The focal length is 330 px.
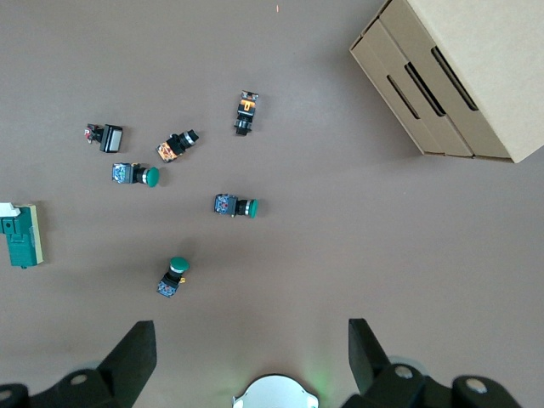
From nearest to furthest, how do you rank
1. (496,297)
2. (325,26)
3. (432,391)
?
(432,391)
(325,26)
(496,297)

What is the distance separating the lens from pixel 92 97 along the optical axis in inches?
24.00

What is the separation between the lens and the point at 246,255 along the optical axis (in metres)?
0.668

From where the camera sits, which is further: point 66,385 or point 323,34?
point 323,34

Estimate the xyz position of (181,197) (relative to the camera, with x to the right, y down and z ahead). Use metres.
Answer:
(-0.182, -0.015, 0.646)

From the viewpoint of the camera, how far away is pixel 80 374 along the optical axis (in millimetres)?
103

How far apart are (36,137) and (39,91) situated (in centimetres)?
8.6

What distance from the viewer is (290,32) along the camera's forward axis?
585mm

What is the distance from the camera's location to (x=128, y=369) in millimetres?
122

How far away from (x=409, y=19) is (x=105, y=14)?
0.517m

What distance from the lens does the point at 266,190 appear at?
25.26 inches

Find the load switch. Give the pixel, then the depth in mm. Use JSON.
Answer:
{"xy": [19, 237], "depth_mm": 627}

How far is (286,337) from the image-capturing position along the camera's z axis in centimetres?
70.4

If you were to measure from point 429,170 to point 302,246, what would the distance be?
0.287m

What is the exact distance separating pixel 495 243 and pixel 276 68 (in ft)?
1.816

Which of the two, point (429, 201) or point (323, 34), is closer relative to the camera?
point (323, 34)

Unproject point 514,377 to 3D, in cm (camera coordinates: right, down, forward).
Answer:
(52.9, 37.9, 71.8)

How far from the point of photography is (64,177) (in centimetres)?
64.0
